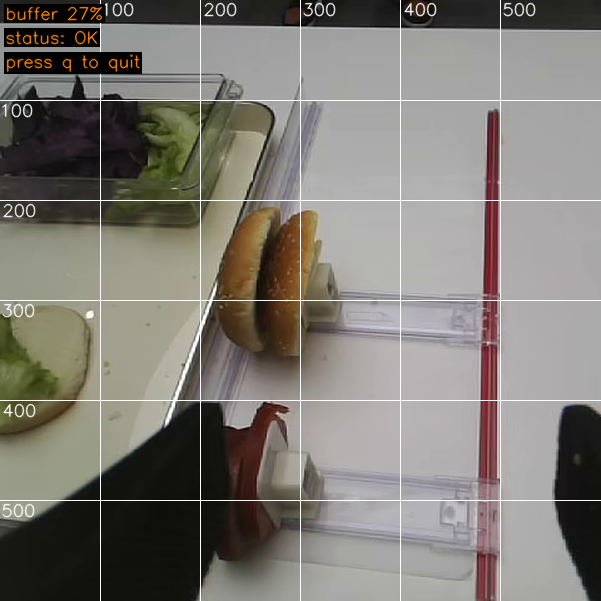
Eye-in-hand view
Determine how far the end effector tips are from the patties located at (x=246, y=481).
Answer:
196 mm.
